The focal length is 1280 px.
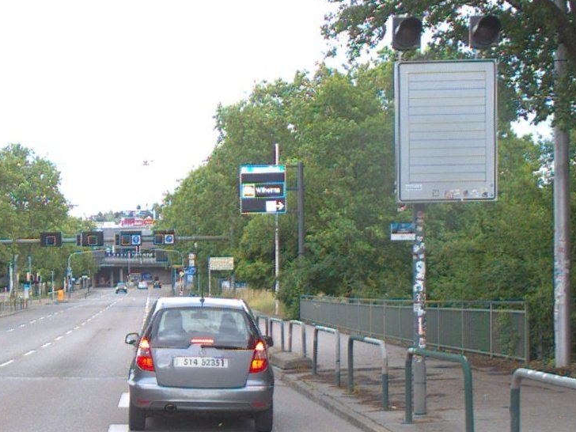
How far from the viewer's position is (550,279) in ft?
83.4

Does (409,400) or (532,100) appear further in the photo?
(532,100)

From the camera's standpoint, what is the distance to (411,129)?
1652cm

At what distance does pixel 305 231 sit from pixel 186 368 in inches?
2245

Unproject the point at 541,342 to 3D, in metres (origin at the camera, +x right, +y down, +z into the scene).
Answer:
(4.84, 2.35, 25.31)

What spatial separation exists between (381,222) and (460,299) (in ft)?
94.5

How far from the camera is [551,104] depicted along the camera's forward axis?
19646mm

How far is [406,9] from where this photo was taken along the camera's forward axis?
2332 centimetres

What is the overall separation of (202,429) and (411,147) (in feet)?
14.3

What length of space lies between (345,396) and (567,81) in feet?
18.5

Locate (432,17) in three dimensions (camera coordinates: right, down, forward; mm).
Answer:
(2505, -3317, 23336)

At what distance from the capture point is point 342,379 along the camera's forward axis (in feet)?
74.0

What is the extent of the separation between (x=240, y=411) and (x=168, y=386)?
84 centimetres

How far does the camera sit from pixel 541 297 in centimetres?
2521

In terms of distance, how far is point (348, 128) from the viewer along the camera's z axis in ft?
194

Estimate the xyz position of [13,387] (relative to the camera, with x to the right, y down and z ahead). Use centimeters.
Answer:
(-489, 291, 2236)

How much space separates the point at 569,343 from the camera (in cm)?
2506

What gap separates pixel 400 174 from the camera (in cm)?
1627

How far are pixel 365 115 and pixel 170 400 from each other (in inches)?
1897
